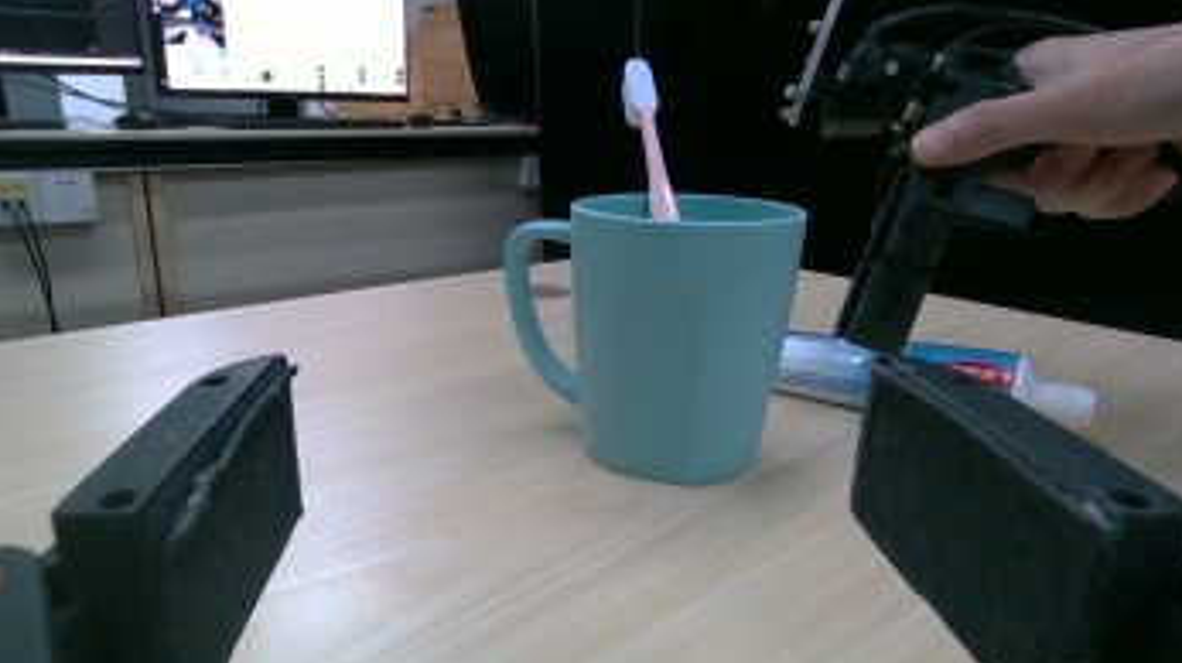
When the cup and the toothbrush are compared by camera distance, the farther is the toothbrush.
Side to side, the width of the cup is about 11.1 centimeters.
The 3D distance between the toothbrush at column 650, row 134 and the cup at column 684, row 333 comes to 11.0 centimeters.
